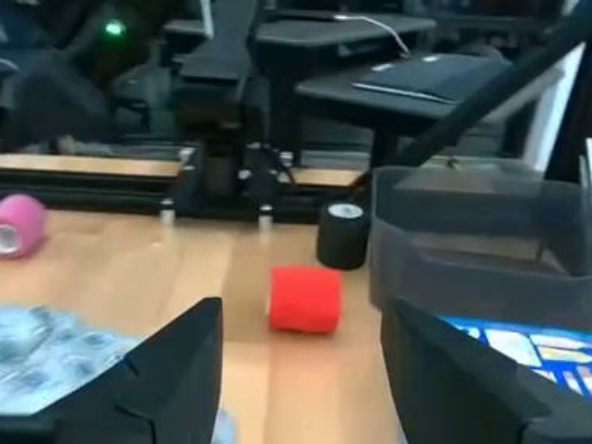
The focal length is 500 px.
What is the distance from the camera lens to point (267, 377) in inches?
13.12

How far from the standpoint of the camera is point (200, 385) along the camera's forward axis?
7.9 centimetres

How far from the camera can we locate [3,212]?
430 millimetres

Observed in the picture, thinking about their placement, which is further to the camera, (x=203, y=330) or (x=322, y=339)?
(x=322, y=339)

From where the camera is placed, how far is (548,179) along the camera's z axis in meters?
0.53

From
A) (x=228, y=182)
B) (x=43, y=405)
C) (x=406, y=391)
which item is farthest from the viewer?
(x=228, y=182)

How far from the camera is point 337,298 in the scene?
0.37 metres

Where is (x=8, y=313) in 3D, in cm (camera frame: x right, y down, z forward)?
(-17.6, 5.6, 28.5)

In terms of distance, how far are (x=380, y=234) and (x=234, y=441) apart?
0.19 meters

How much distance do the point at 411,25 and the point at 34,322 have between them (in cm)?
111.7

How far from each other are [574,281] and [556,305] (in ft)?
0.07

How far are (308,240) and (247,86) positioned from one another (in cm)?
16.6

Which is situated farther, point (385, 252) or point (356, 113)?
point (356, 113)

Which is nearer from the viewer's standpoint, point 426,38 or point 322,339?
point 322,339

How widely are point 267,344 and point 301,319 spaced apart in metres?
0.03

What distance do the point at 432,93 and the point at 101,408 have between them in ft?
2.65

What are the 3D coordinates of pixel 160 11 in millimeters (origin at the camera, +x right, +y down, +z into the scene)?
(-100, -155, 360)

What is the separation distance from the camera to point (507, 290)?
1.243 ft

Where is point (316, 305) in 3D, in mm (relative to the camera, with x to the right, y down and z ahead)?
(14, 62, 368)

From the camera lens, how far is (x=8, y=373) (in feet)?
0.80

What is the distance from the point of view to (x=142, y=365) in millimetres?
70

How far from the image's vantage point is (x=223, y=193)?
0.54 m

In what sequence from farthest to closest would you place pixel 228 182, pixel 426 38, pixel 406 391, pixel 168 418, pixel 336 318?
pixel 426 38 > pixel 228 182 > pixel 336 318 > pixel 406 391 > pixel 168 418
